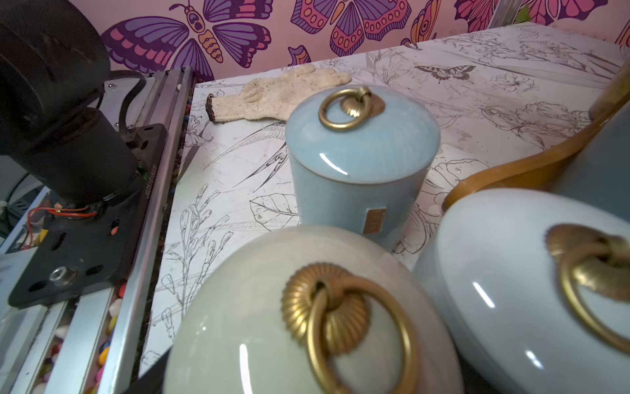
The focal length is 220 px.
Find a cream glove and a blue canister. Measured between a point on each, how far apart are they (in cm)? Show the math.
Cream glove: at (270, 97), depth ≈ 30.9 cm
Blue canister: at (364, 136), depth ≈ 10.0 cm
Offset across the image ≈ 12.9 cm
Depth offset = 30.9 − 10.0 = 20.9 cm
Total distance = √(offset across the image² + depth offset²) = √(12.9² + 20.9²) = 24.6 cm
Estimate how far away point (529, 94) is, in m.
0.293
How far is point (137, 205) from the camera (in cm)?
19.5
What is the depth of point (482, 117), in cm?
26.6
